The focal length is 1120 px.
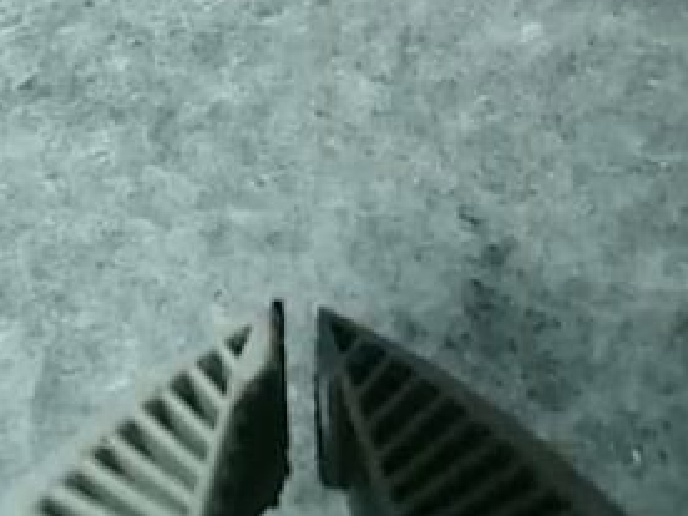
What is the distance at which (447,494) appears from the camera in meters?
0.105

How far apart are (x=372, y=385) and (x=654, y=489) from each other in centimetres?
5.8

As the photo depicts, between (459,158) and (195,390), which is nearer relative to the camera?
(195,390)

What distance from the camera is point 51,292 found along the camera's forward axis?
179mm

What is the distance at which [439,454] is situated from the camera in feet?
0.364

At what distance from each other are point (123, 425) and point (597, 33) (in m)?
0.095

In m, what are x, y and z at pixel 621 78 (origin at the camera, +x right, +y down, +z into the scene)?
(0.042, -0.027, 0.168)

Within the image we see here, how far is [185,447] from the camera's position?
0.114 meters

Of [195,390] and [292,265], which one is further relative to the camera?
[292,265]

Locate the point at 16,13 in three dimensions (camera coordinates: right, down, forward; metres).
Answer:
(-0.053, -0.040, 0.185)

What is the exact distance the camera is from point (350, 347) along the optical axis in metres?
0.136

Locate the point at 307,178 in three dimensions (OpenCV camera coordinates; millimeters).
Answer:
(-6, -12, 174)

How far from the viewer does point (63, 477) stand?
0.109 metres

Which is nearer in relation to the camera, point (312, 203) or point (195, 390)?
point (195, 390)

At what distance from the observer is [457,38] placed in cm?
17.3

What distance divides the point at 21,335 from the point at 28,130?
1.28 inches

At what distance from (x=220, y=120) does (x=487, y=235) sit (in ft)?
0.150

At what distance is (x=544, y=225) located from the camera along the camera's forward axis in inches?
6.61

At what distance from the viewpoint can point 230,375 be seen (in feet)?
0.414
